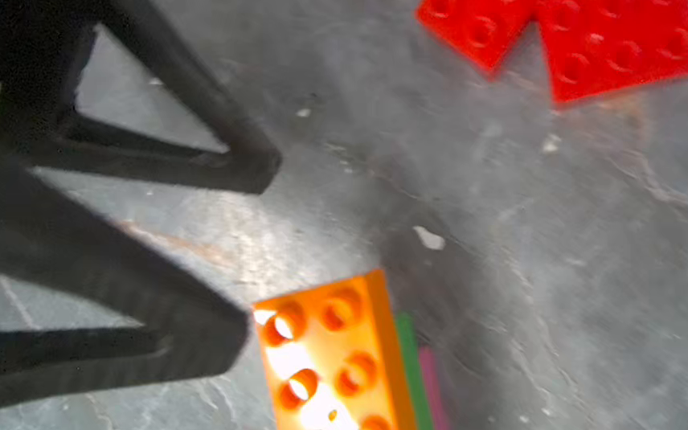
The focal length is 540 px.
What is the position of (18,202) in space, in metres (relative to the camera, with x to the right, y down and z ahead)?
(-0.048, -0.002, 0.099)

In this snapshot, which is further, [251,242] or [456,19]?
[251,242]

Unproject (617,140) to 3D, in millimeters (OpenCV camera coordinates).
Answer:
(96, -25, 173)

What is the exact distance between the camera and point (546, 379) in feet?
0.600

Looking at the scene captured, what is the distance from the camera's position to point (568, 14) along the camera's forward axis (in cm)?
15.9

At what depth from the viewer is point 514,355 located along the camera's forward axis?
187mm

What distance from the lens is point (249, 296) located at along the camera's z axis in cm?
22.1

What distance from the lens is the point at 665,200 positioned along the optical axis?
0.549 ft

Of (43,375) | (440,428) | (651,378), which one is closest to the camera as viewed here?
(43,375)

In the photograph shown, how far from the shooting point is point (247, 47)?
0.219 metres

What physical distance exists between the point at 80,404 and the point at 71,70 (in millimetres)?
133

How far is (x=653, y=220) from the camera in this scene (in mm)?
169

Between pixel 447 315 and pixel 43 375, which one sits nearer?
pixel 43 375

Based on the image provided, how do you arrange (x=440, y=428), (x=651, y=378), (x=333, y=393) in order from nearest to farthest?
(x=333, y=393)
(x=651, y=378)
(x=440, y=428)

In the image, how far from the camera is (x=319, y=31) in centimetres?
20.9

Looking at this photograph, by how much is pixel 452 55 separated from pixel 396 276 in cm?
7.8

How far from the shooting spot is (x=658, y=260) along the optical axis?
0.554 ft

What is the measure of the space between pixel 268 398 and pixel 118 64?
0.436 feet

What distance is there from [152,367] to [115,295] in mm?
20

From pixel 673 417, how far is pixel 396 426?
105 millimetres

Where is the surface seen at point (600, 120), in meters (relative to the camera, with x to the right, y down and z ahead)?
(0.090, -0.031, 0.175)

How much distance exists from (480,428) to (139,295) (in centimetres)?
13.1

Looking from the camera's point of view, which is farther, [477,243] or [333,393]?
[477,243]
